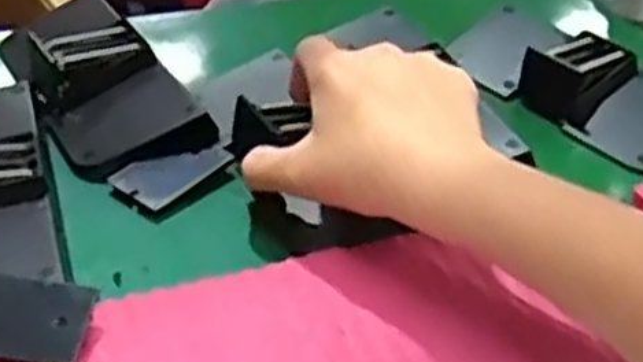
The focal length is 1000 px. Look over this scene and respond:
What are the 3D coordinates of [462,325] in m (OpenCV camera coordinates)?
(0.060, 0.061, 0.424)

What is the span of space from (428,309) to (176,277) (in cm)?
11.5

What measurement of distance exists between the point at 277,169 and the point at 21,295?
12.4cm

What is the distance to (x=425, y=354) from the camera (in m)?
0.412

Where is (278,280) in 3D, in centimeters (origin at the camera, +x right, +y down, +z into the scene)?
(-1.9, 4.4, 44.2)

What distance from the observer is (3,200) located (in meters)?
0.464

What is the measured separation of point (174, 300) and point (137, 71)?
17.2 cm

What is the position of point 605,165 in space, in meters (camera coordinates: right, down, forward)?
(0.155, -0.009, 0.543)

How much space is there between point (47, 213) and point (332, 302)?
13.8 centimetres

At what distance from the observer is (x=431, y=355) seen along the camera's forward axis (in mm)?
411

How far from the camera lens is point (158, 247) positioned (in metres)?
0.468

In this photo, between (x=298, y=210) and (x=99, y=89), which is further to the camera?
(x=99, y=89)

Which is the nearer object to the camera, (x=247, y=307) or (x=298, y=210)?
(x=247, y=307)

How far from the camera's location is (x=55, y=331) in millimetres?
400

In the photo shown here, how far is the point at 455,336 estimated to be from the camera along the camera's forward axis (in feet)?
1.377

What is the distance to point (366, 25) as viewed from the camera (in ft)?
2.036

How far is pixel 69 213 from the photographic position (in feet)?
1.569

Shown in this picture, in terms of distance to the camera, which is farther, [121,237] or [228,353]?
[121,237]

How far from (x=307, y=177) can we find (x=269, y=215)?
46 millimetres

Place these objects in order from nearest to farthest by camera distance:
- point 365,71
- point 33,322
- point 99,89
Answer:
1. point 33,322
2. point 365,71
3. point 99,89

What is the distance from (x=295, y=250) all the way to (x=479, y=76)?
0.658 feet

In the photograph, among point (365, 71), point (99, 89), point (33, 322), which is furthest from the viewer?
point (99, 89)

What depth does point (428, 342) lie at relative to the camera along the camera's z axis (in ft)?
1.369
